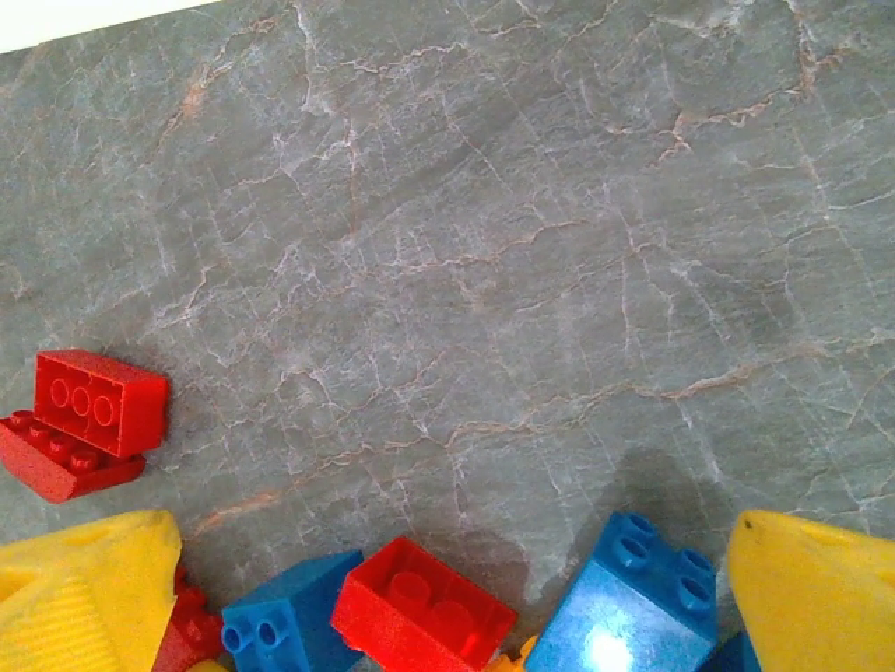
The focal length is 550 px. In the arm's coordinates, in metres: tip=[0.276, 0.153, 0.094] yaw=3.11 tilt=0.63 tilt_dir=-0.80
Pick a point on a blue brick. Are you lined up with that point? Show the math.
Blue brick: at (737, 647)
Where the gripper would land if lowered vertically: (577, 442)
Error right in the picture: about 0.044 m
Error up in the picture: about -0.050 m
Picture right, in the arm's axes = (cos(yaw), sin(yaw)) = (cos(3.11), sin(3.11)) = (-1.000, 0.032)
Picture up, in the arm's axes = (-sin(yaw), cos(yaw)) = (-0.032, -1.000)
Move = error right * picture right + error up * picture up = 0.044 * (-1.000, 0.032) + (-0.050) * (-0.032, -1.000) = (-0.042, 0.051) m
Goal = tip + move = (0.276, 0.153) + (-0.042, 0.051) = (0.234, 0.204) m
Distance to move = sqrt((-0.042)^2 + 0.051^2) = 0.066 m
Lined up (within 0.02 m)? 0.066 >= 0.02, so no
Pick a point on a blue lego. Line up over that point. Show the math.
Blue lego: at (635, 612)
Where the gripper would land if lowered vertically: (577, 442)
Error right in the picture: about 0.022 m
Error up in the picture: about -0.031 m
Picture right, in the arm's axes = (cos(yaw), sin(yaw)) = (cos(3.11), sin(3.11)) = (-1.000, 0.032)
Picture up, in the arm's axes = (-sin(yaw), cos(yaw)) = (-0.032, -1.000)
Move = error right * picture right + error up * picture up = 0.022 * (-1.000, 0.032) + (-0.031) * (-0.032, -1.000) = (-0.021, 0.032) m
Goal = tip + move = (0.276, 0.153) + (-0.021, 0.032) = (0.255, 0.185) m
Distance to move = sqrt((-0.021)^2 + 0.032^2) = 0.038 m
Already lined up (within 0.02 m)? 0.038 >= 0.02, so no
